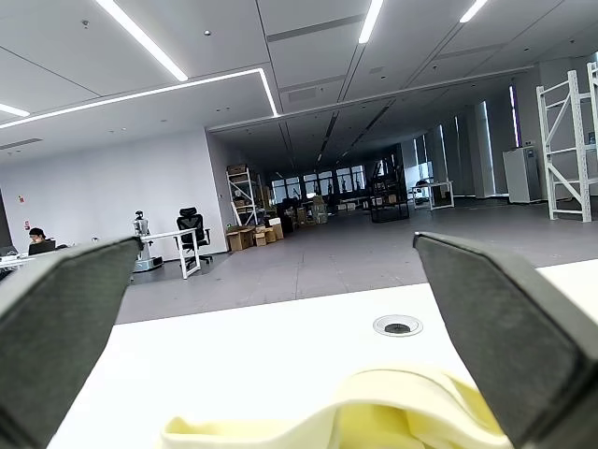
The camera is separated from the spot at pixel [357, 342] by 36.5 centimeters.
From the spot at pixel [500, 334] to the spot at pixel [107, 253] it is 9.7 centimeters.
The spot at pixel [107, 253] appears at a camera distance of 7.6 centimeters.
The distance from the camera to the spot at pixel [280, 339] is 40.6 centimeters.
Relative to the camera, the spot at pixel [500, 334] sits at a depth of 6.1 centimeters.
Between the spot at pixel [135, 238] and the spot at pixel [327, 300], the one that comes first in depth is the spot at pixel [135, 238].
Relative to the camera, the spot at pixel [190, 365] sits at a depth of 36.7 centimeters.
